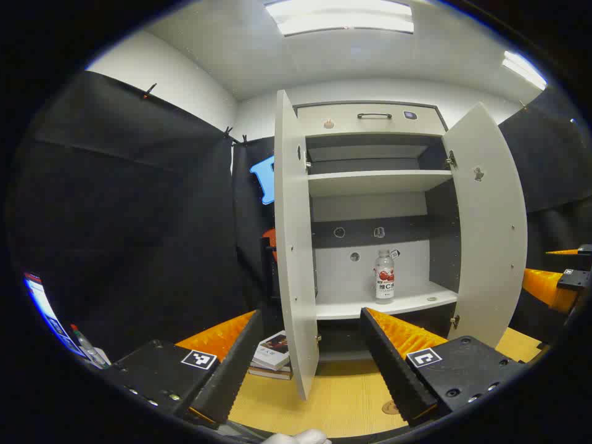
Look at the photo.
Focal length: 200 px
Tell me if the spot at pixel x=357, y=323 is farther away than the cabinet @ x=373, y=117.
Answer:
Yes.
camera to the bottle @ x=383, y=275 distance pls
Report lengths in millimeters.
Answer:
523
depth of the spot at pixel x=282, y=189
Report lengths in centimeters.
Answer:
27.2
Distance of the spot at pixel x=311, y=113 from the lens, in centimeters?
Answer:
54.4
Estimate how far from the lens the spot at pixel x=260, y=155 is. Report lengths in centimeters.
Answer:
116.9
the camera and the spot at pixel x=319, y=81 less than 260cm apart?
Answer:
Yes.
